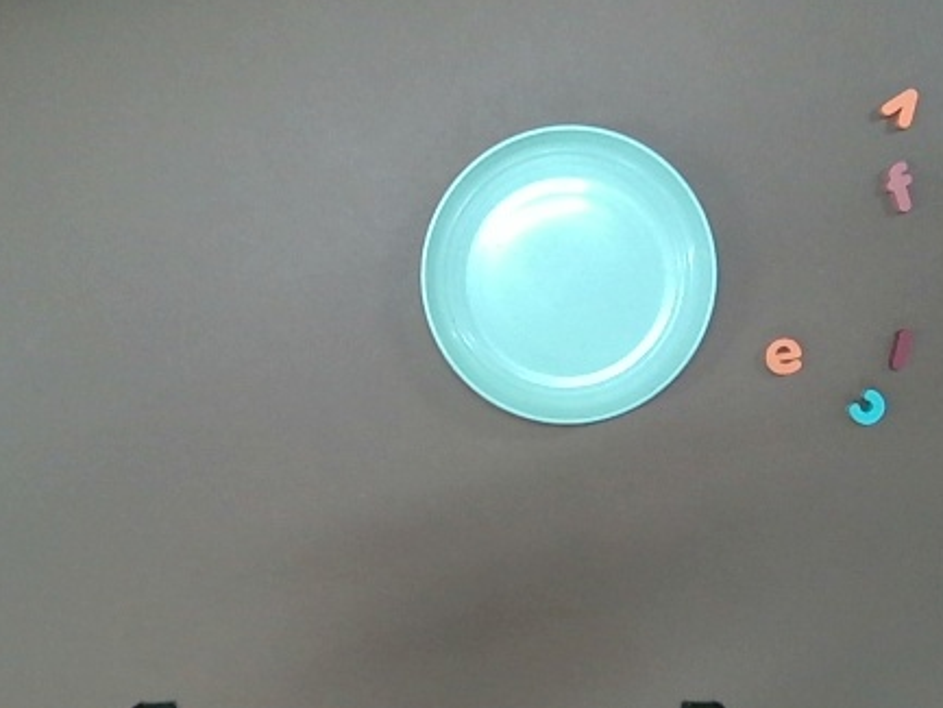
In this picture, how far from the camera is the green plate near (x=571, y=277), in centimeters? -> 58.2
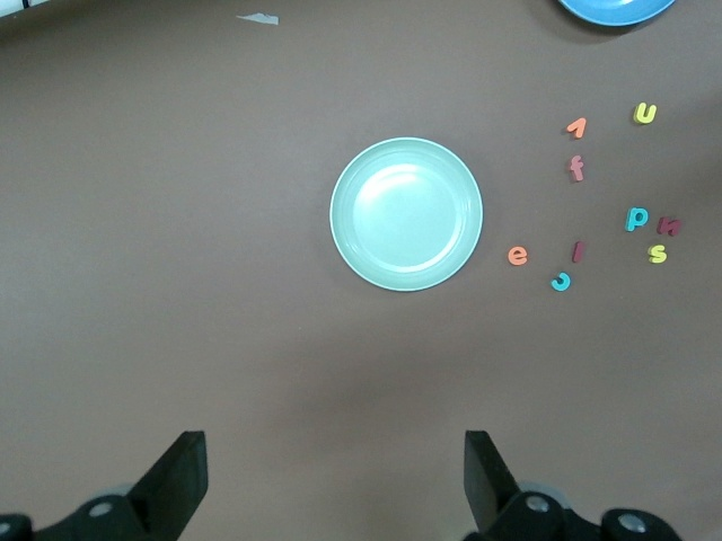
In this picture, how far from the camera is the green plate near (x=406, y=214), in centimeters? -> 58.4
